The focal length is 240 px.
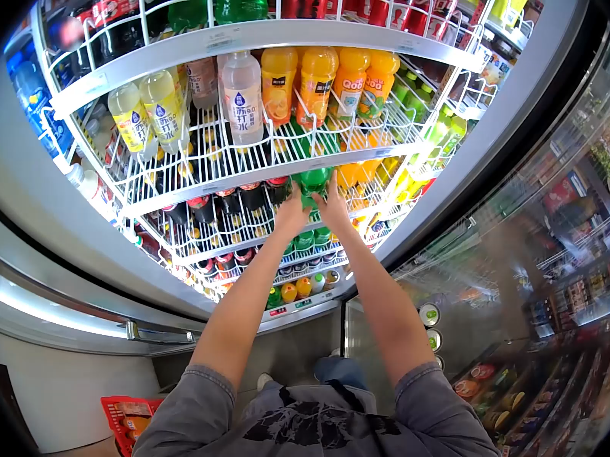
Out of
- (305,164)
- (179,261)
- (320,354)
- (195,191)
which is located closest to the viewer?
(195,191)

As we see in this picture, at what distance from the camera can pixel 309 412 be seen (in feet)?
1.088

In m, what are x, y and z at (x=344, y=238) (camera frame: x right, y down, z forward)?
(0.078, 0.020, 0.463)

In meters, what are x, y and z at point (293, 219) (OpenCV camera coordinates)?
(-0.023, -0.019, 0.487)

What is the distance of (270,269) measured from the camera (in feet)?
1.340

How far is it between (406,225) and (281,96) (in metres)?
0.460

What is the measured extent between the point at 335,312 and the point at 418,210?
1.042 meters

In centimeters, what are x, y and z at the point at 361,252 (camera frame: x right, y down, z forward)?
(10.6, 4.5, 43.0)

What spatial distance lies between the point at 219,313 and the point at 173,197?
8.20 inches

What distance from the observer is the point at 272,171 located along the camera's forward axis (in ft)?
1.333

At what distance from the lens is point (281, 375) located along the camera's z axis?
1.387 m

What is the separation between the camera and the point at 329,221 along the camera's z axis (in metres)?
0.502

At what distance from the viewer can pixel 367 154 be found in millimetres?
438

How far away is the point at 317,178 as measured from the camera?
0.532m

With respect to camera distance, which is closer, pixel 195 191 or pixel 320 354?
pixel 195 191

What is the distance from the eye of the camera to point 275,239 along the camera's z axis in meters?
0.442

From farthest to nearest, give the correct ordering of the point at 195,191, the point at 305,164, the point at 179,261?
1. the point at 179,261
2. the point at 305,164
3. the point at 195,191

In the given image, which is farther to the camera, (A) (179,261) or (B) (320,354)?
(B) (320,354)

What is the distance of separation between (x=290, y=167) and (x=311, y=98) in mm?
139

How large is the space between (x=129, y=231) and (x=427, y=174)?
2.636 ft

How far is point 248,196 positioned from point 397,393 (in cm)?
56.3

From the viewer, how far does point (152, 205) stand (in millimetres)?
362

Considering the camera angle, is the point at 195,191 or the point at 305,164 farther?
the point at 305,164
